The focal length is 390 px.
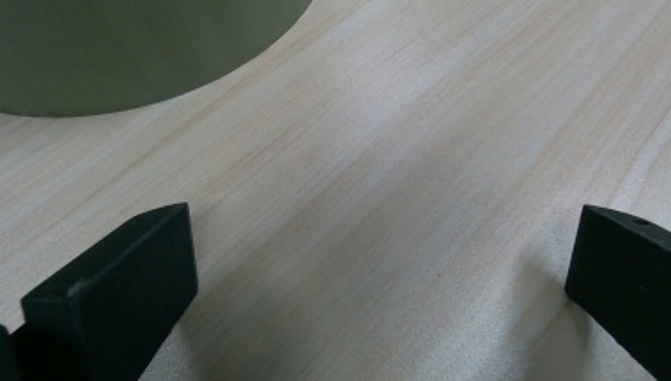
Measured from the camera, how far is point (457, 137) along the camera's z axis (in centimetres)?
11.6

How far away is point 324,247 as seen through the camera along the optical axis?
0.333 ft

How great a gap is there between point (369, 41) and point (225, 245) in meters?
0.085

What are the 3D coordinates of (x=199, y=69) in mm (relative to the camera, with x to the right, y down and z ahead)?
(-42, -38, 121)

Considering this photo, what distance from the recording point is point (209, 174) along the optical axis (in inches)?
4.42

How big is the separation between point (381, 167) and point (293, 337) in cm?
5.2

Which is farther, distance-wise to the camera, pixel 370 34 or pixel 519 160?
pixel 370 34

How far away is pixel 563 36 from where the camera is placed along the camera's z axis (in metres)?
0.134

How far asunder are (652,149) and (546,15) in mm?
62

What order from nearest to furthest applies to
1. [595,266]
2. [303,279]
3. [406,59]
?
[595,266] < [303,279] < [406,59]

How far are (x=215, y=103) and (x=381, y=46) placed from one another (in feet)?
0.196

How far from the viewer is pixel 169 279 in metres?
0.074

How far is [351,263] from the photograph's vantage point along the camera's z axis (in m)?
0.100

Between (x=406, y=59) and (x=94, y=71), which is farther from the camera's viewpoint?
(x=406, y=59)

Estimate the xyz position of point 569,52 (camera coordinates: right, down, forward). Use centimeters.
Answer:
(8.2, -4.8, 13.1)

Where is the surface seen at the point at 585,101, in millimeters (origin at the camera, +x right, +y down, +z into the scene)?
(81, -29, 121)

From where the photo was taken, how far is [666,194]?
10.6 centimetres

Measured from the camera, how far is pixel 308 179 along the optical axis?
11.1 cm

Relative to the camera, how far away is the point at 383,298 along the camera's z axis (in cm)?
9.5

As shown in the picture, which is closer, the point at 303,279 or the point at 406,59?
the point at 303,279

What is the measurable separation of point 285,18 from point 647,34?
0.423 ft

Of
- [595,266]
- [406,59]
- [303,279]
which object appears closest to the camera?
[595,266]

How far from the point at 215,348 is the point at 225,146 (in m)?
0.057
